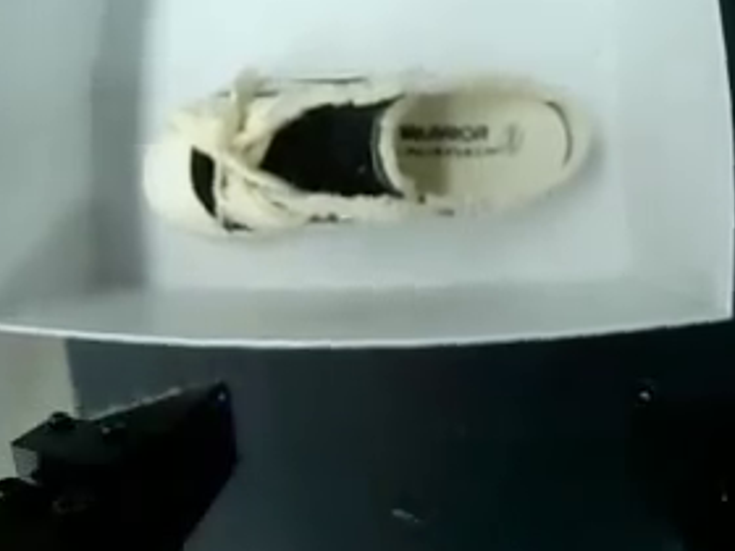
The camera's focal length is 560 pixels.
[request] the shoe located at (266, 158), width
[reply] Somewhere near 2.6 in.
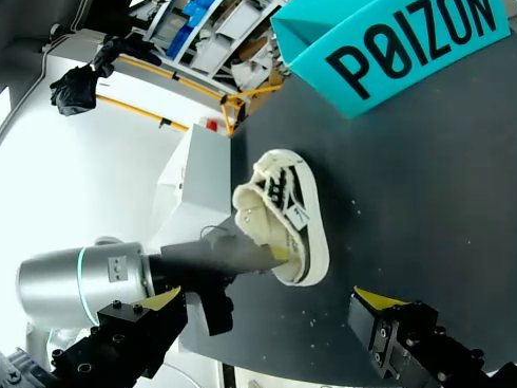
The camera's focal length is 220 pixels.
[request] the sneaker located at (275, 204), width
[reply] Somewhere near 4.9 in.
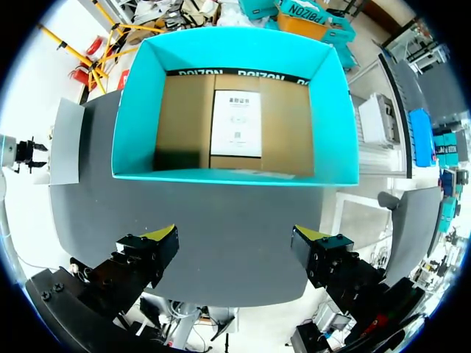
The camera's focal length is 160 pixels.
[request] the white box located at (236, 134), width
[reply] Somewhere near 4.4 in.
